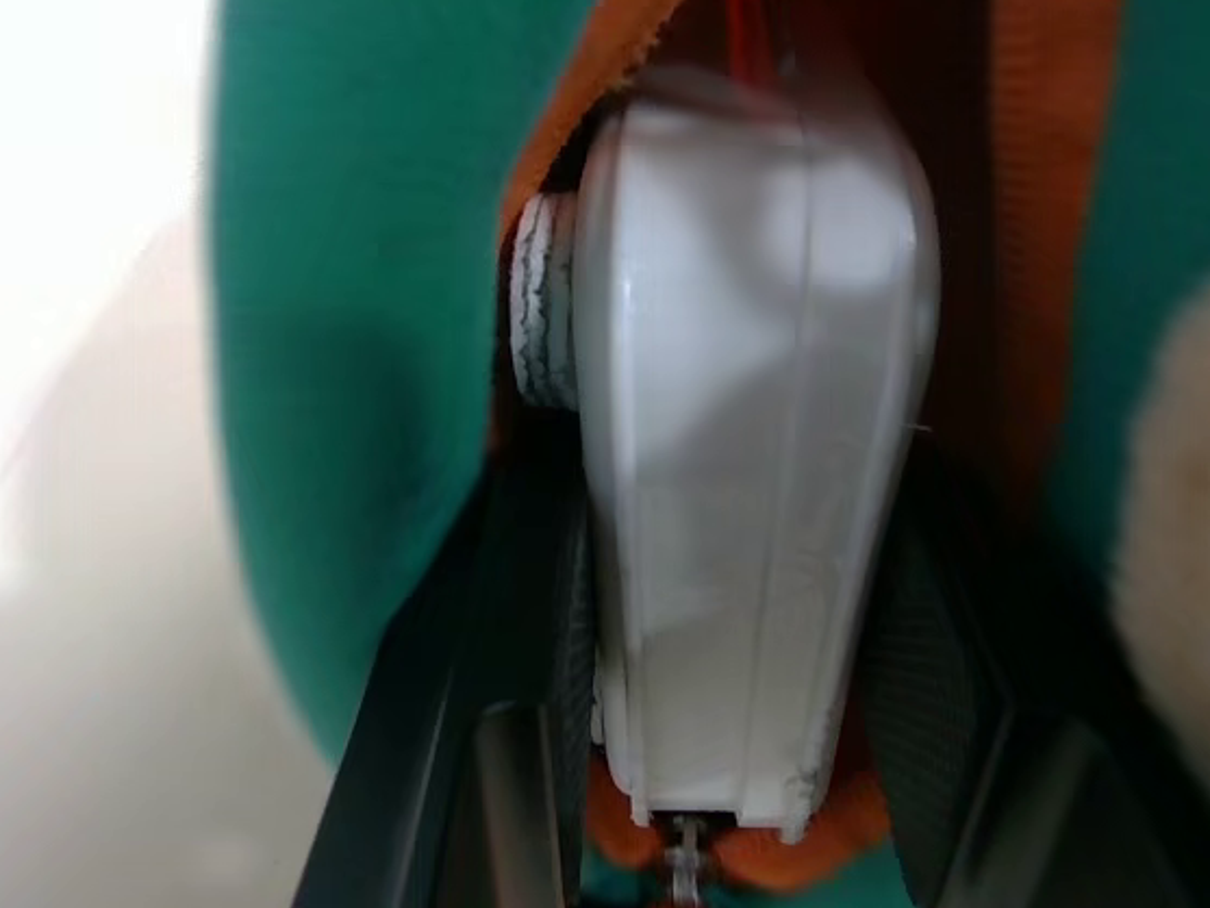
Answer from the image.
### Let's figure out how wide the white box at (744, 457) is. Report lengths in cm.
Approximately 2.5 cm.

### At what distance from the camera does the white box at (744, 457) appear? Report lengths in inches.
About 2.6 in from the camera.

